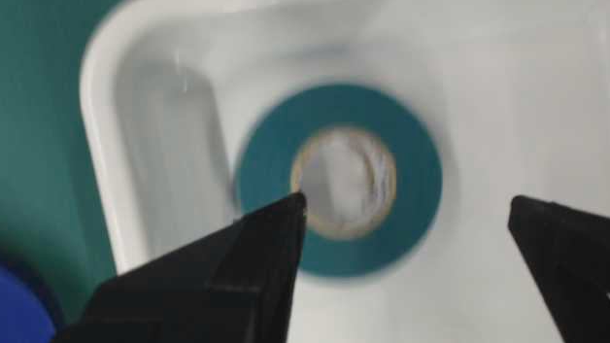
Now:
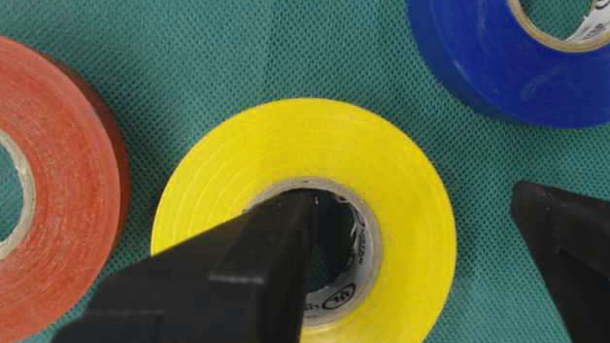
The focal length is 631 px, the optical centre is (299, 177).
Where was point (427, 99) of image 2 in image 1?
out of view
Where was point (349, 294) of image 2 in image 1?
out of view
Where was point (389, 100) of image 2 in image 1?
out of view
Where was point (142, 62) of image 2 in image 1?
out of view
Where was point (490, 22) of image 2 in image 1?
out of view
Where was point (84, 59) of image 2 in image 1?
out of view
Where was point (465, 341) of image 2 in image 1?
out of view
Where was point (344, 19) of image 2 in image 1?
out of view
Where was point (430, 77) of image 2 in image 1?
out of view
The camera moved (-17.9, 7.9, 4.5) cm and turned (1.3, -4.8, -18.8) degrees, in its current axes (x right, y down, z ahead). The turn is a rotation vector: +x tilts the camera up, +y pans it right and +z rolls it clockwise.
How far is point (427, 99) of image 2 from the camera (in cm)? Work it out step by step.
In image 1: out of view, so can't triangulate
Estimated depth: about 17.2 cm
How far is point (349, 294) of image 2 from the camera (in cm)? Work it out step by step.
In image 1: out of view, so can't triangulate
Estimated depth: about 15.8 cm
